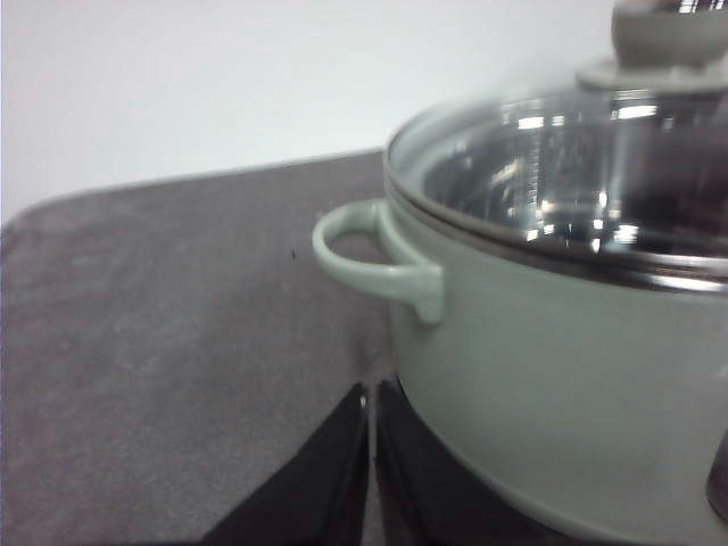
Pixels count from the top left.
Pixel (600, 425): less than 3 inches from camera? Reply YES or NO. NO
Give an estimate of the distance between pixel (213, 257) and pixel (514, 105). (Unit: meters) 0.312 meters
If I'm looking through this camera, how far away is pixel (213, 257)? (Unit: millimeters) 494 millimeters
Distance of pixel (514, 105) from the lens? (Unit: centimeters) 31.7 centimeters
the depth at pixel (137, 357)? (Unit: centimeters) 36.8 centimeters
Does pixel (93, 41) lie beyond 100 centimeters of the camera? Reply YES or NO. NO
